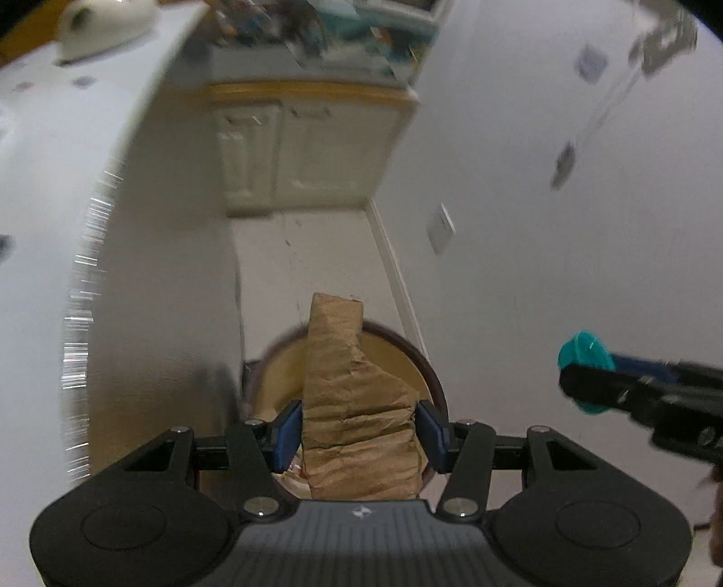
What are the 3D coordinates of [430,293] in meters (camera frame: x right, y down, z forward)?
(0.187, -0.096, 0.886)

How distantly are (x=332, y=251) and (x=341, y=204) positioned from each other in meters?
0.197

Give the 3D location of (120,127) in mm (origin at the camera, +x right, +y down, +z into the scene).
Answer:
(-184, -155, 174)

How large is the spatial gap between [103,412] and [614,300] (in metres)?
0.564

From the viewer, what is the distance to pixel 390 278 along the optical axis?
3.569 ft

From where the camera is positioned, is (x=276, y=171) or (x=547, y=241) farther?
(x=276, y=171)

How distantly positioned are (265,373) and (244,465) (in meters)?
0.311

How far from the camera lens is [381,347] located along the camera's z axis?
0.448 metres

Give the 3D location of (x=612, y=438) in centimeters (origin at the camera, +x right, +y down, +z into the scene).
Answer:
(39.4, 17.2, 39.9)

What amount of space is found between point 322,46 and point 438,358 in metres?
0.879

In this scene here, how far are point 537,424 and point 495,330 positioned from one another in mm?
211

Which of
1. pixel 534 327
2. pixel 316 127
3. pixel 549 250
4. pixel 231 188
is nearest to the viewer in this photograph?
pixel 549 250

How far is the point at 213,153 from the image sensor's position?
0.614m

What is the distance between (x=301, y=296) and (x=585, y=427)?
0.817 meters

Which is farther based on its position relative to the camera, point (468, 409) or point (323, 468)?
point (468, 409)

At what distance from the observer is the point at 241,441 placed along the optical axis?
0.288ft

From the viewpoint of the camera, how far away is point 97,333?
130mm

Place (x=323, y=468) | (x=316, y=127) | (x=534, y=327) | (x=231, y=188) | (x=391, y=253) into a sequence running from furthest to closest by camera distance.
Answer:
(x=391, y=253) → (x=231, y=188) → (x=316, y=127) → (x=534, y=327) → (x=323, y=468)

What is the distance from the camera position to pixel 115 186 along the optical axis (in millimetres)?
155

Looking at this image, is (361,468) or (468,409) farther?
(468,409)

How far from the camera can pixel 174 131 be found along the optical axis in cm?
28.3

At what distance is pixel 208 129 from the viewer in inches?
21.06

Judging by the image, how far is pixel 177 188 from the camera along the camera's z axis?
1.019ft
